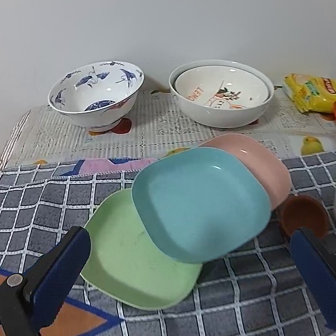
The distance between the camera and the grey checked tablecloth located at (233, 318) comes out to 22 cm.
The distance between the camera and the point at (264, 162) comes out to 34 cm.
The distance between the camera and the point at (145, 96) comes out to 51 cm.
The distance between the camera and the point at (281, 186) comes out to 31 cm.
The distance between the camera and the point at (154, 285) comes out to 25 cm.
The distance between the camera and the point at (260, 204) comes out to 25 cm.
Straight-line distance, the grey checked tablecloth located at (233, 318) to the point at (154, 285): 10 cm.
